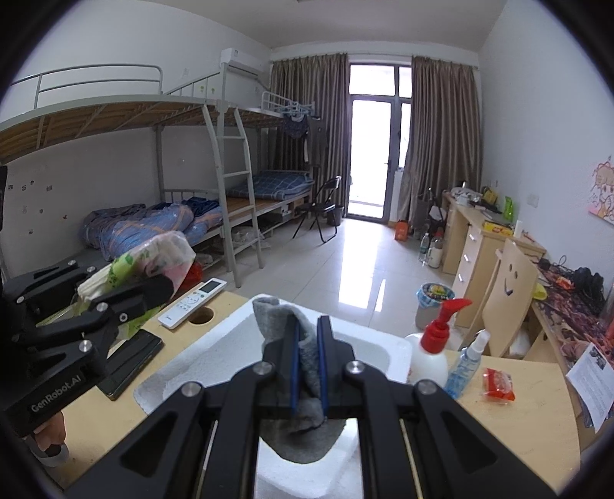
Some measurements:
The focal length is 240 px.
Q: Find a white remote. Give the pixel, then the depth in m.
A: <194, 303>, 0.454 m
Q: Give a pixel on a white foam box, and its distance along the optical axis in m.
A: <215, 361>, 0.185 m
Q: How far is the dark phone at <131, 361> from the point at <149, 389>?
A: 0.264 m
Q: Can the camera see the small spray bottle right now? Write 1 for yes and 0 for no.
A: 1
